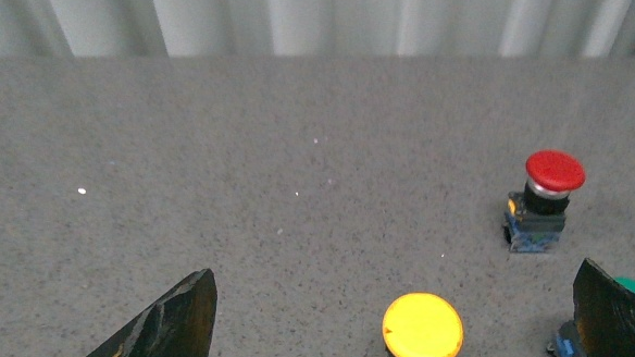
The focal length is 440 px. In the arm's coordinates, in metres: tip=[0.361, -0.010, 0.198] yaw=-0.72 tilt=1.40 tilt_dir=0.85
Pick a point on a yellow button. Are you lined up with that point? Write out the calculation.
Yellow button: pixel (421, 325)
Spot straight below the gripper: below the image
Gap right in the image ≈ 0.028 m
Gap up in the image ≈ 0.052 m
Image right, in the arm's axes = (cos(yaw), sin(yaw)) = (cos(-0.72), sin(-0.72)) = (0.752, -0.659)
Image up, in the arm's axes = (-sin(yaw), cos(yaw)) = (0.659, 0.752)
Move = gap right × image right + gap up × image up = 0.028 × (0.752, -0.659) + 0.052 × (0.659, 0.752) = (0.055, 0.021) m
Target = tip + move = (0.361, -0.010) + (0.055, 0.021) = (0.416, 0.011) m
Length of the move = √(0.055² + 0.021²) = 0.059 m
Lined up (within 0.02 m)? 0.059 ≥ 0.02, so no
